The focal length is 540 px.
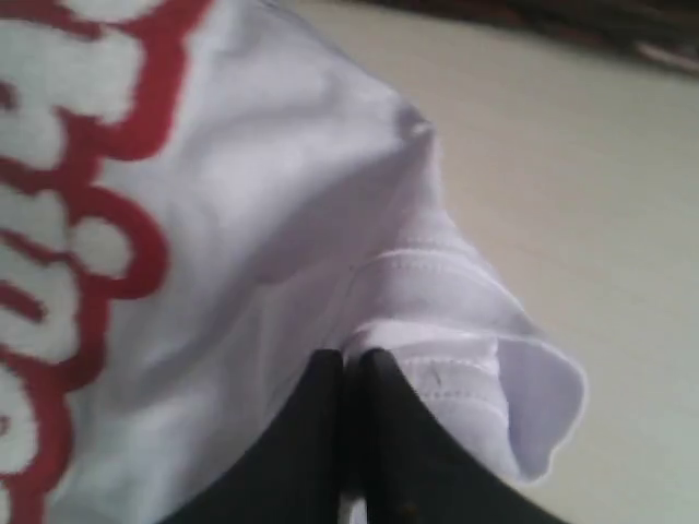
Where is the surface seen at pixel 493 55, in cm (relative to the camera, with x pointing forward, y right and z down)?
(18.5, 4.9, -6.3)

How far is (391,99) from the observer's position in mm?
173

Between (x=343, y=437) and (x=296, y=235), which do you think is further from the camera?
(x=296, y=235)

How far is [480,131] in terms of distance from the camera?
184mm

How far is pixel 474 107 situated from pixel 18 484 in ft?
0.644

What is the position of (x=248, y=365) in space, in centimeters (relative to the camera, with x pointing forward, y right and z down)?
(17.0, -3.1, 3.9)

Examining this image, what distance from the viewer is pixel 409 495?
0.066 metres

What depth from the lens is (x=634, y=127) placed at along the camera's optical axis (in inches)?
7.16

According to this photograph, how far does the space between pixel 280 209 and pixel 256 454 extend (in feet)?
0.347

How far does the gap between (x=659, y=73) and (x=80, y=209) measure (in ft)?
0.645

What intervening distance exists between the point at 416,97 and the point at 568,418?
0.382 feet

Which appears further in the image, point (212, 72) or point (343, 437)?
point (212, 72)

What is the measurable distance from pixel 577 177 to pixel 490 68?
0.155ft

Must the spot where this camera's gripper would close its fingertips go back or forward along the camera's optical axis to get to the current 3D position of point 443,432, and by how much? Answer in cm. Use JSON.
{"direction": "back", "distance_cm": 3.6}

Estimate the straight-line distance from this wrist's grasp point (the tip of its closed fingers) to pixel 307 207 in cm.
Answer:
7.1

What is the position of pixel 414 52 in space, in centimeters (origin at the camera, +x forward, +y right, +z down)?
(18.4, 2.3, -6.4)

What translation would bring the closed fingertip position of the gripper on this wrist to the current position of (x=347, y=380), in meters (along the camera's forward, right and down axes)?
(-0.007, -0.002, -0.004)

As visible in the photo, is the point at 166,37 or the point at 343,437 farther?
the point at 166,37

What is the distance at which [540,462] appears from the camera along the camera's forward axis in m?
0.174

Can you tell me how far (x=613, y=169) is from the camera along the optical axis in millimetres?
182

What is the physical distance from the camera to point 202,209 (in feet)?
0.568

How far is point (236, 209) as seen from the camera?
17.3 centimetres

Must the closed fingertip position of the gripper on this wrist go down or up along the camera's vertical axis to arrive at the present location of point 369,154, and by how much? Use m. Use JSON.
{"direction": "up", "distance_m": 0.061}

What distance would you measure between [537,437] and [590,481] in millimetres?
27

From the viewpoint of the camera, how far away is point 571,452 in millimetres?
181
